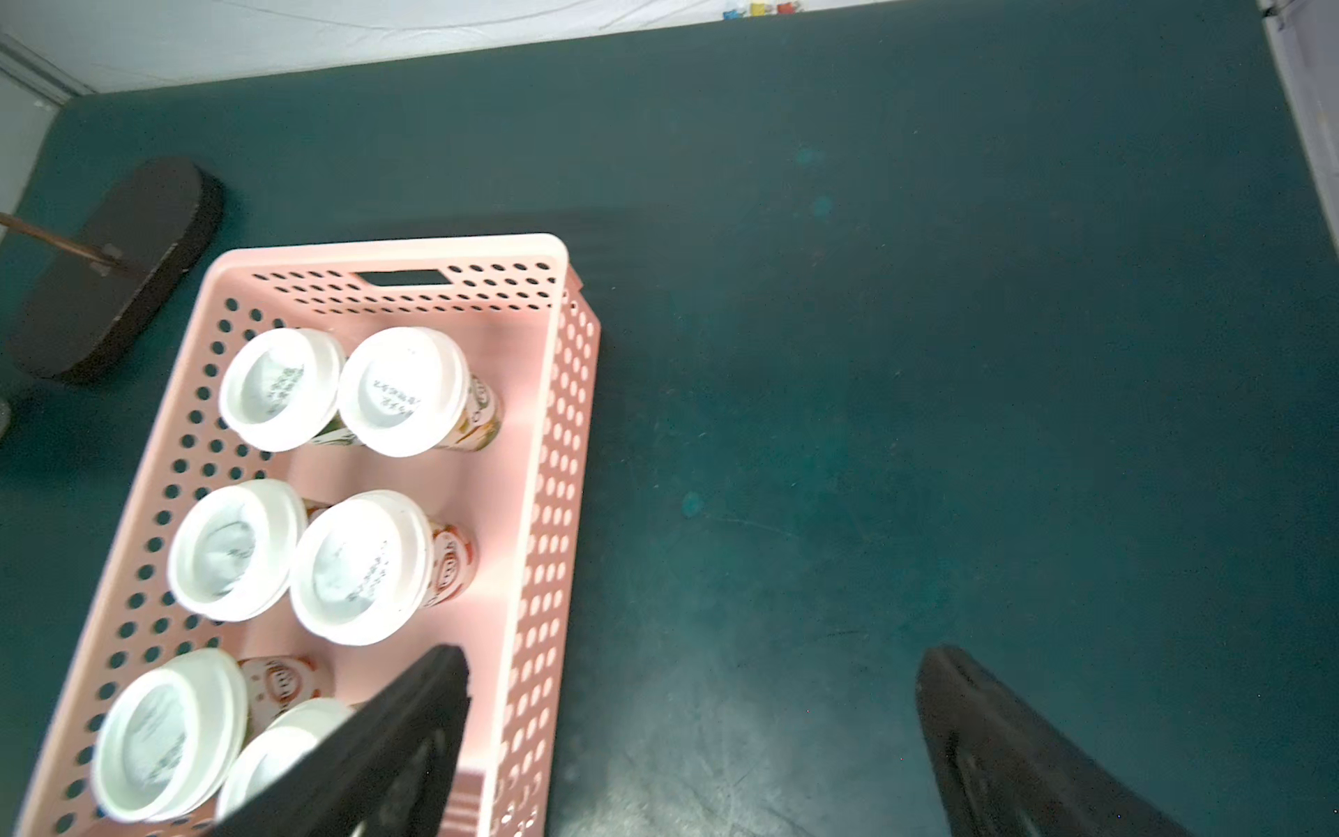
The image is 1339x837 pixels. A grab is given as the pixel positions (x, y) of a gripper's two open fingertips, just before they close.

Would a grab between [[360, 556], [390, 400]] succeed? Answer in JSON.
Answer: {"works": false, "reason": "finger_hits_object"}

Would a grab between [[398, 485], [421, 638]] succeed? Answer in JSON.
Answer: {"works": true}

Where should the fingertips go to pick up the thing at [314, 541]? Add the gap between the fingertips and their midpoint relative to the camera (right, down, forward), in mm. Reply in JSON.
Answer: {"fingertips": [[386, 655], [409, 482]], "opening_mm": 90, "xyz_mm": [-165, 85, 275]}

